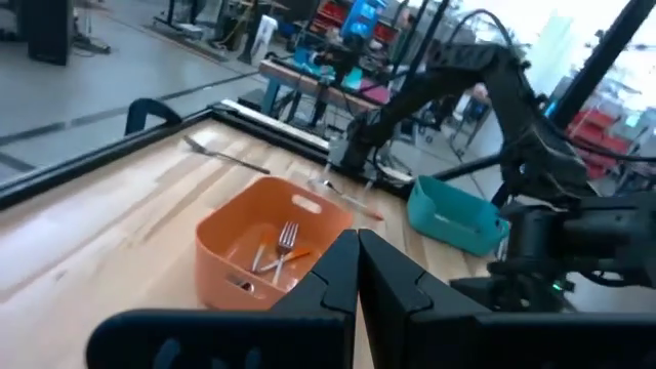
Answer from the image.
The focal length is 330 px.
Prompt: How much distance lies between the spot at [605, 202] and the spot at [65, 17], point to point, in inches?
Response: Best guess: 146.7 in.

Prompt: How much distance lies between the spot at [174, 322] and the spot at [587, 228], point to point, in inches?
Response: Best guess: 13.8 in.

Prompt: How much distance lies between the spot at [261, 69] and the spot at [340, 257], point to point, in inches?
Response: Best guess: 71.7 in.

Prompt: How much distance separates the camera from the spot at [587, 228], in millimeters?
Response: Maybe 287 mm.

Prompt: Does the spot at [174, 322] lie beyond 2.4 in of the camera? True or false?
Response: false

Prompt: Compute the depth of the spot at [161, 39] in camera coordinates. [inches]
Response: 190.0 in from the camera.

